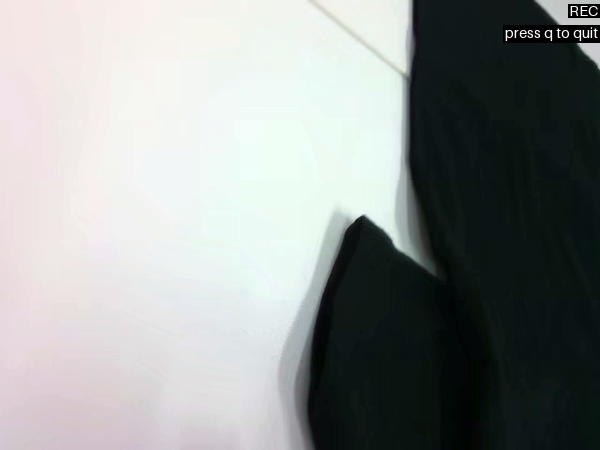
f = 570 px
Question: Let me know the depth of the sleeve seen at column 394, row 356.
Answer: 0.260 m

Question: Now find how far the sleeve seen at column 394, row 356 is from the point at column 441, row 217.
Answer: 0.102 m

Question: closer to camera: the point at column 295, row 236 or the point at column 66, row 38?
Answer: the point at column 66, row 38

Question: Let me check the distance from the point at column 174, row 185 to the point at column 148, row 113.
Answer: 0.031 m

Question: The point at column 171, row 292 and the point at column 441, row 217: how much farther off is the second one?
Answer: 0.128 m

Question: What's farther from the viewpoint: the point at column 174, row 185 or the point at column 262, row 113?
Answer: the point at column 262, row 113

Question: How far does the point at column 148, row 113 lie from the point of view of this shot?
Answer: 0.225 m

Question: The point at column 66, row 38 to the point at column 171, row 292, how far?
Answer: 0.103 m

